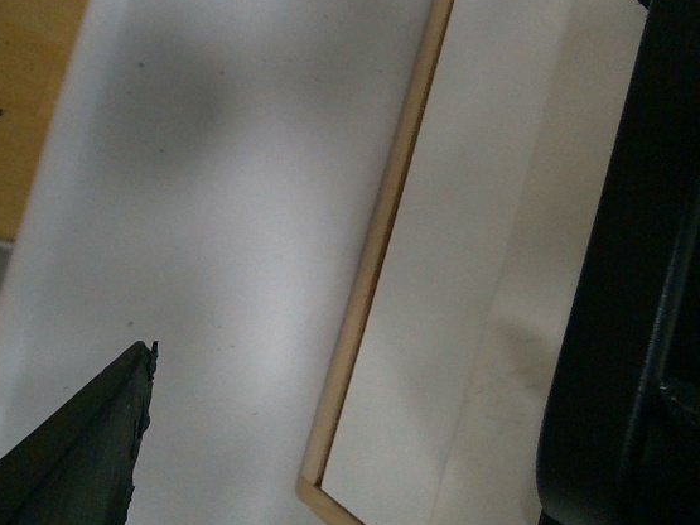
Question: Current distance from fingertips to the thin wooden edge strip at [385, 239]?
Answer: It measures 0.171 m.

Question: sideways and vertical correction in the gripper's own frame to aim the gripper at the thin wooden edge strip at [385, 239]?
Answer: Move 0.038 m right and 0.067 m down.

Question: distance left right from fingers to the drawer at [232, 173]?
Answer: 0.037 m left, approximately.

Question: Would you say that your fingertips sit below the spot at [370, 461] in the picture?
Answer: No.

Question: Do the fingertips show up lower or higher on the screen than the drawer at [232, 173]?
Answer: The fingertips are lower in the frame.

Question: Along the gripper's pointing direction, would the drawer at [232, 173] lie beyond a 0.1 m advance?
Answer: Yes.

